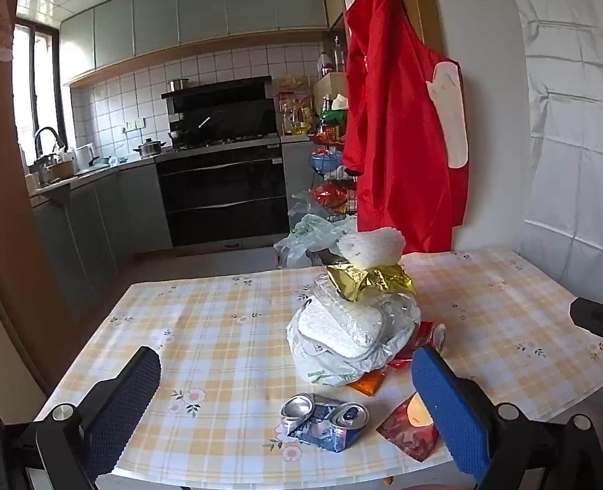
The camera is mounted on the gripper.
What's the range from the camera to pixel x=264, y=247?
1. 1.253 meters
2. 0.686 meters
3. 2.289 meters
3
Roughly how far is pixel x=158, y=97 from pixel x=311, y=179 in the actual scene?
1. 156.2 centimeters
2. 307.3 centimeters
1
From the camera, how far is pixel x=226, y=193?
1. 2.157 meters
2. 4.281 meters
1
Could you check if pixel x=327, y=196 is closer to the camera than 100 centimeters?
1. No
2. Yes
1
